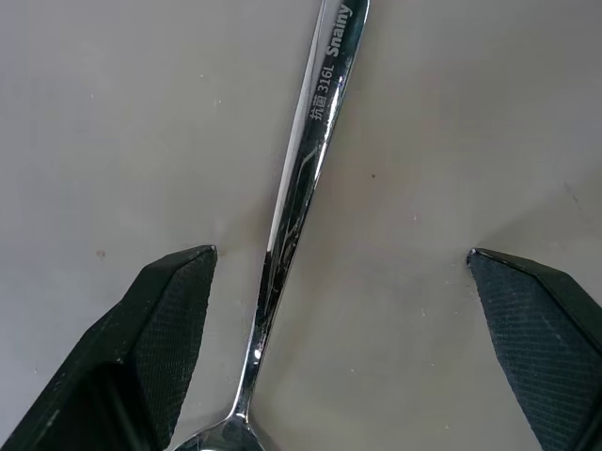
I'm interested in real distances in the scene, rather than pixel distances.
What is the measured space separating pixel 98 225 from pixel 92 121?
0.095ft

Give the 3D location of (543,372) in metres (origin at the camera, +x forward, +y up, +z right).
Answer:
(0.070, -0.028, 0.046)

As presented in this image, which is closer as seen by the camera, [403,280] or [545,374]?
[545,374]

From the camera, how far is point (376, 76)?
8.8cm

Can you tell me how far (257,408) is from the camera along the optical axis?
0.374 feet

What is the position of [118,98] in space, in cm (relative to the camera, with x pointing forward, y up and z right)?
(9.8, 3.5, -4.9)

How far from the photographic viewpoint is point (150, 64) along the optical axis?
9.5 centimetres

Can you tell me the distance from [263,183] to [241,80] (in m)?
0.03

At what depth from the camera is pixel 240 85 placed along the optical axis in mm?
92

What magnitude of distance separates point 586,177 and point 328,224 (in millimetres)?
66

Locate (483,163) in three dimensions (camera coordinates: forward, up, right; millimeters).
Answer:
(92, 16, 45)

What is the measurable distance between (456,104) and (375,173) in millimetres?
25

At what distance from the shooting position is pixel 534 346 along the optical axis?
0.07 meters

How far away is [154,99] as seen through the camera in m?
0.10

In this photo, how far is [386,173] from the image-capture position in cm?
9.4

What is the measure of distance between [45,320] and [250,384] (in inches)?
2.62

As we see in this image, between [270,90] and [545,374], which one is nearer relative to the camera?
[545,374]

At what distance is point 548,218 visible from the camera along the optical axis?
9.7cm

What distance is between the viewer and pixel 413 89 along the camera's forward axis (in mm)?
87
